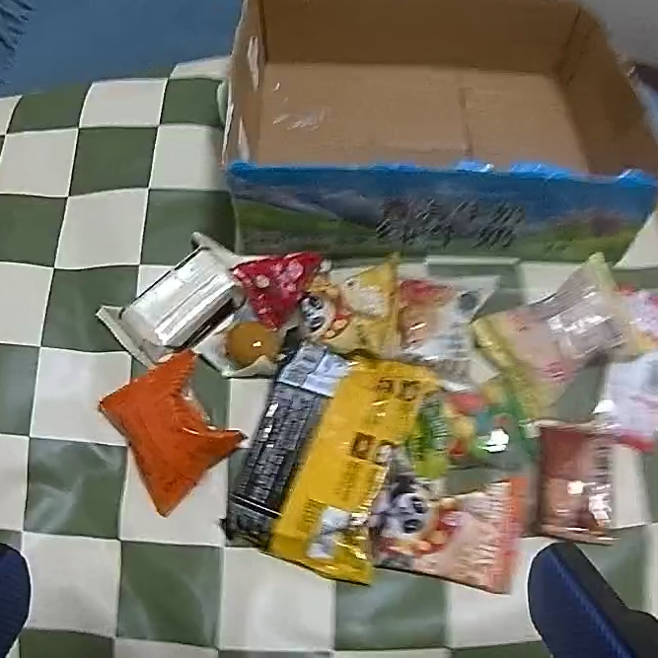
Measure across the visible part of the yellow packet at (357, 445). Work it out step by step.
True size ≈ 15.0 cm
Edges: (315, 570), (387, 361)
Size in pixels = √((387 - 315)² + (570 - 361)²) = 221 px
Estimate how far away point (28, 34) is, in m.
1.071
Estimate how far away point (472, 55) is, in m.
0.505
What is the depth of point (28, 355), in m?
0.429
